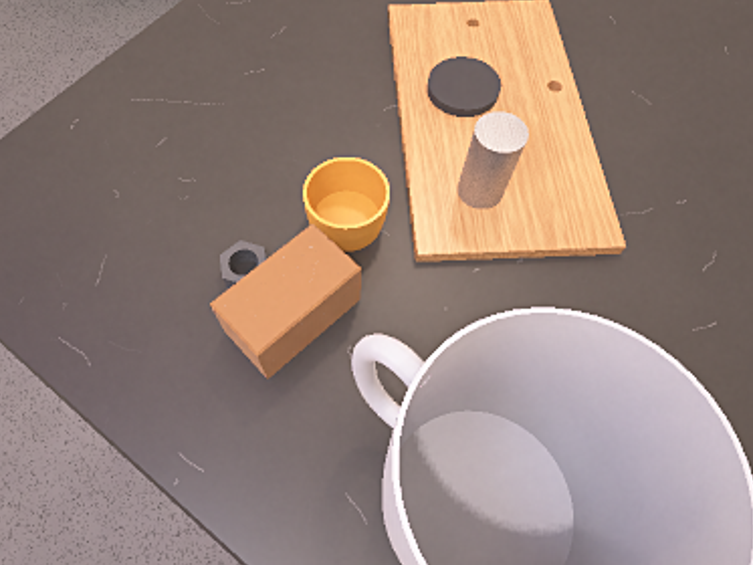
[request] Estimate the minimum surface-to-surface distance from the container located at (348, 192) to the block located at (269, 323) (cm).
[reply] 0.8 cm
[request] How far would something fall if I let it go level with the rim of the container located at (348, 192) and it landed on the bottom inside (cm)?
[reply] 2.7 cm
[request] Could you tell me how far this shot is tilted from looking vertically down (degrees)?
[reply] 27 deg
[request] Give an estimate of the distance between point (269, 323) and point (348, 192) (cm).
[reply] 11.7 cm
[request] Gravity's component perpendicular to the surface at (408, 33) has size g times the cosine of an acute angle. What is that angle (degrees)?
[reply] 0 deg
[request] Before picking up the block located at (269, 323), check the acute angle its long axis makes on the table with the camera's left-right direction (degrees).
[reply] 45 deg
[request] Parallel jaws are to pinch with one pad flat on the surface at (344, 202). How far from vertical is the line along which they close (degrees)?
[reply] 1 deg
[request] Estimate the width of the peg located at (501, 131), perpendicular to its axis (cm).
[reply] 2.8 cm
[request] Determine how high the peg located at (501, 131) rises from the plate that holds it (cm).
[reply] 5.1 cm
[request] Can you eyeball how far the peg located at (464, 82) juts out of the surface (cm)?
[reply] 0.7 cm
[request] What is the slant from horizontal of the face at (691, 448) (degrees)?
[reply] 89 deg
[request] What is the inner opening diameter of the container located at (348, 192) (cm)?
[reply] 4.5 cm
